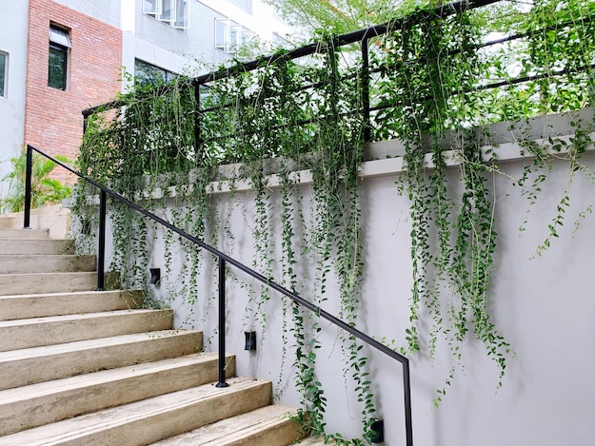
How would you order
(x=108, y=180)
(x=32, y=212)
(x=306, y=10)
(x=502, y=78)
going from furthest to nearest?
(x=306, y=10), (x=32, y=212), (x=108, y=180), (x=502, y=78)

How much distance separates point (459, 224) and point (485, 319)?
46 cm

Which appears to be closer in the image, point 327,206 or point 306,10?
point 327,206

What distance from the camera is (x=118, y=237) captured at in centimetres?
396

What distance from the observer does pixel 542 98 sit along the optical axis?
2.27 metres

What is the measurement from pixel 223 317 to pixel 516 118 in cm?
195

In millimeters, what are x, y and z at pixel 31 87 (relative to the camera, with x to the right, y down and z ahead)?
(-4232, -2169, 7680)

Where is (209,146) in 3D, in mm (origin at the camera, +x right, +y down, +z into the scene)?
(-640, -556, 3520)

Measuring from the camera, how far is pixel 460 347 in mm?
2437

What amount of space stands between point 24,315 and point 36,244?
1.11 m

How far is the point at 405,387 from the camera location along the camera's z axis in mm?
2246

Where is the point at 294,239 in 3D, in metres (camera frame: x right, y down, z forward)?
(-0.02, 0.10, 3.08)

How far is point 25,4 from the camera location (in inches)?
302

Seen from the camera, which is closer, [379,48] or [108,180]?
[379,48]

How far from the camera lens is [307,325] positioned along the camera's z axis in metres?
3.03

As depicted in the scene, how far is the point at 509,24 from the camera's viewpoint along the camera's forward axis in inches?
101

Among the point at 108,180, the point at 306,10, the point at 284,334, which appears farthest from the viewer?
the point at 306,10

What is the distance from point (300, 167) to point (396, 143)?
620 mm

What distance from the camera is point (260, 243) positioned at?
3199 millimetres

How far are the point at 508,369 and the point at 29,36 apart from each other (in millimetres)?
8348

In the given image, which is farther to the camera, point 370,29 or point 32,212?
point 32,212

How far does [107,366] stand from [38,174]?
4.51m

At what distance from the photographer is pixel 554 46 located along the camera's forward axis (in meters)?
2.20
